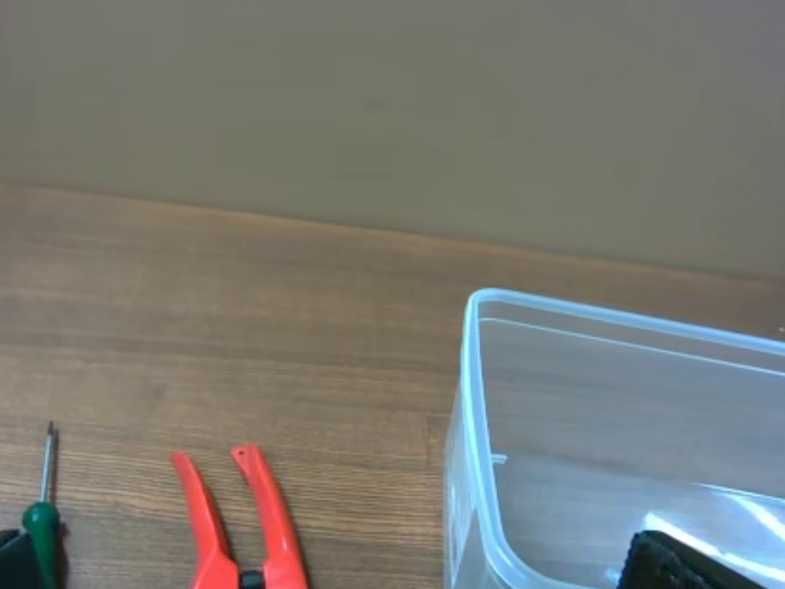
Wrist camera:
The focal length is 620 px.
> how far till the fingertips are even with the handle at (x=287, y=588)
The handle at (x=287, y=588): 4.6 inches.
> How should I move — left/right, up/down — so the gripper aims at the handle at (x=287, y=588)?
0.8 inches left and 5.3 inches down in the end effector's frame.
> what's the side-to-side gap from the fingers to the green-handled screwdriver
My estimate is 5.2 inches left.
